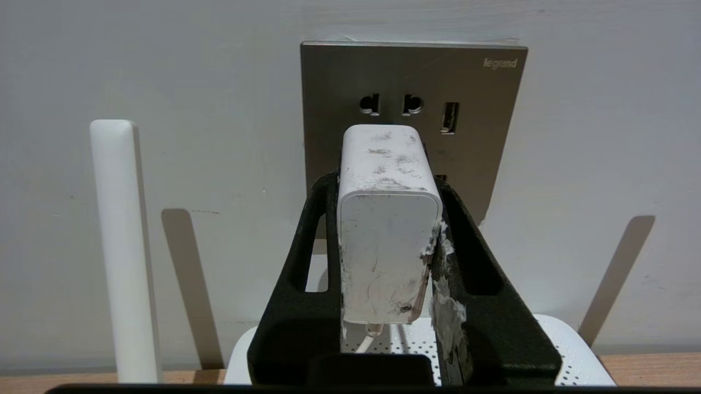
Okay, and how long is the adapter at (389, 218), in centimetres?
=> 6.1
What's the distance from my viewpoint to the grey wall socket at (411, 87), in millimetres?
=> 129
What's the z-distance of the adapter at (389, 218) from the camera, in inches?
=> 3.4
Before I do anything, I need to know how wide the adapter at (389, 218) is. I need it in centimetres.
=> 2.5
